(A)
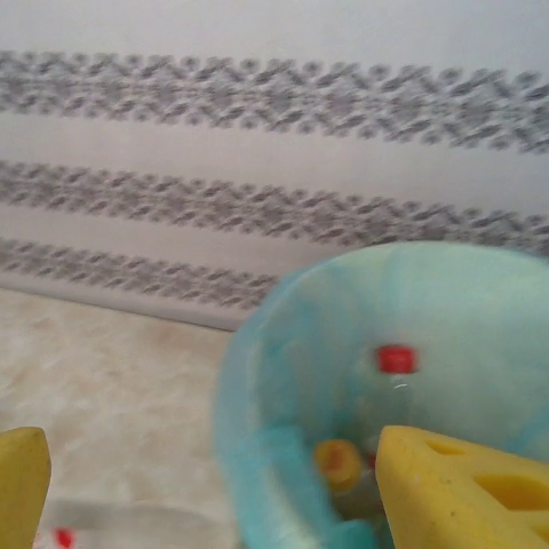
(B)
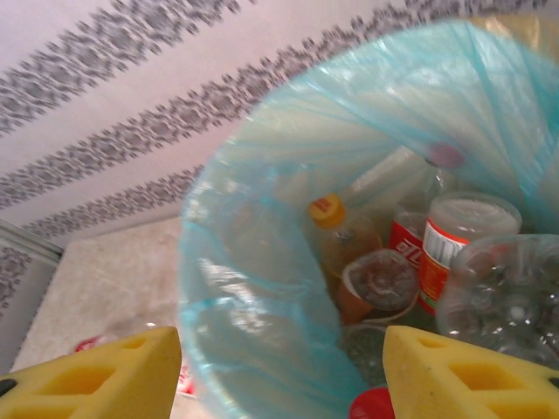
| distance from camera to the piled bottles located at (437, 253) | 245 mm |
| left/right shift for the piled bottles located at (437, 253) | 113 mm right |
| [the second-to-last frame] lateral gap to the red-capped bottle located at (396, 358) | 149 mm right |
